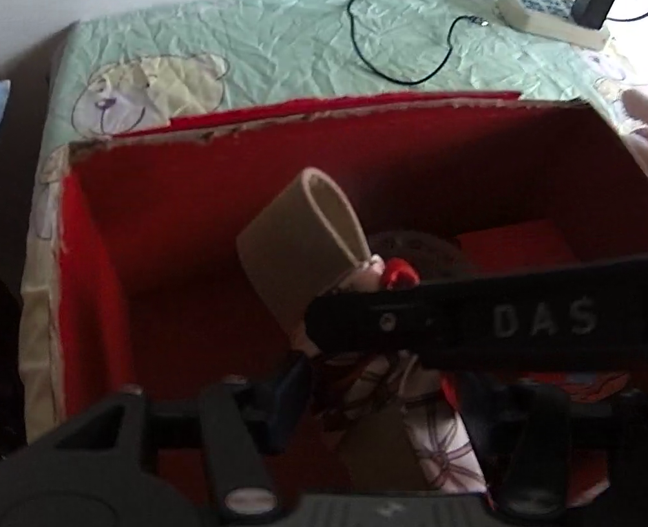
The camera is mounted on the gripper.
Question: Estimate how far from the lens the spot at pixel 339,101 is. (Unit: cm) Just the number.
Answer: 21.9

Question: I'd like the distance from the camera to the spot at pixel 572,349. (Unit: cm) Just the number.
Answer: 7.5

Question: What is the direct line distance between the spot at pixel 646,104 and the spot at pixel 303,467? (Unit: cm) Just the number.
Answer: 36.9

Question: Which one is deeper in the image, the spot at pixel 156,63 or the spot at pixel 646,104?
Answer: spot at pixel 156,63

